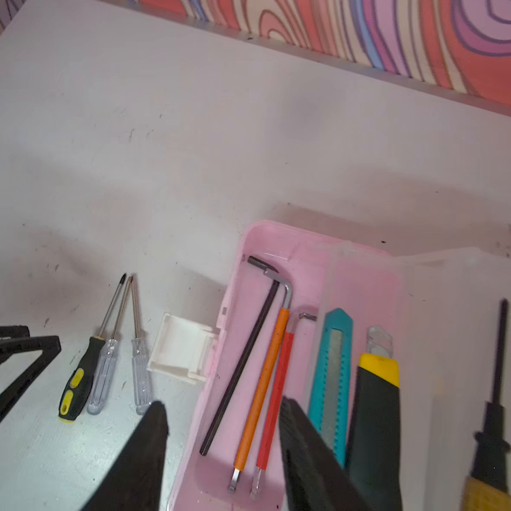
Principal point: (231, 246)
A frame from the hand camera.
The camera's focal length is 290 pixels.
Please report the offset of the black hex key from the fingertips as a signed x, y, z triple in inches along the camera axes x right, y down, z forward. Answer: (0.9, 2.7, 8.7)
